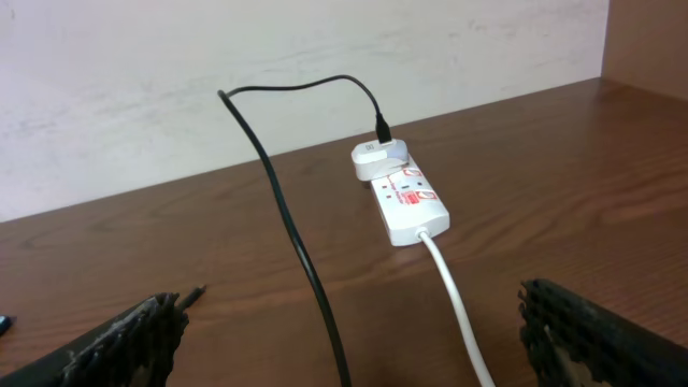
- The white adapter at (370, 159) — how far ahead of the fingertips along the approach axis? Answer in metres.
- 0.326 metres
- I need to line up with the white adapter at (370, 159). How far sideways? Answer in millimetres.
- 33 millimetres right
